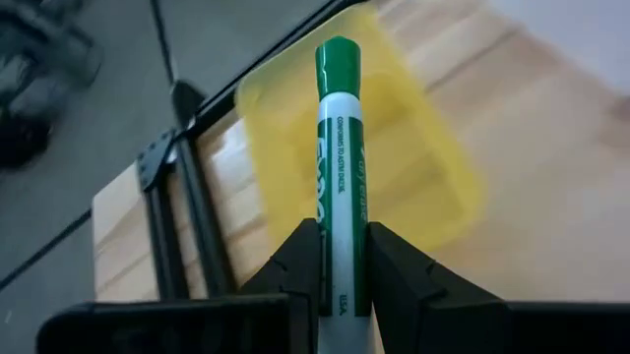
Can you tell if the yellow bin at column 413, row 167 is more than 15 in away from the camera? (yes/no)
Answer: no
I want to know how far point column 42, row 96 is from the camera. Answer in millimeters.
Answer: 2671 mm
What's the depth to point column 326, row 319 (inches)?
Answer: 3.2 in
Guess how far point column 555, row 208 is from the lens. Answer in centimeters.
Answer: 19.2 cm
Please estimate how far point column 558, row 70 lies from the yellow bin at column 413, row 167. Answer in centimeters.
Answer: 11.8 cm
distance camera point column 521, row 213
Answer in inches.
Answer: 7.8 in
